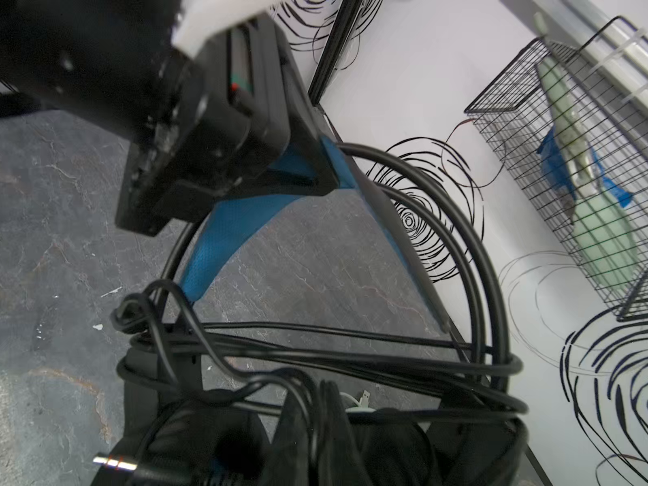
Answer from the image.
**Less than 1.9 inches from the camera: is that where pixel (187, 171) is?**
nope

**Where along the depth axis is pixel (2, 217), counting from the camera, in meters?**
about 0.343 meters

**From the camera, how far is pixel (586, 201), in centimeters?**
about 27.8 centimeters

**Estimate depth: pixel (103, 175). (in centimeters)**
about 42.3 centimeters

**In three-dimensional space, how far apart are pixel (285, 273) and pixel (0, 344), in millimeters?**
about 362 millimeters

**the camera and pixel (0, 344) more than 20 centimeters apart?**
yep

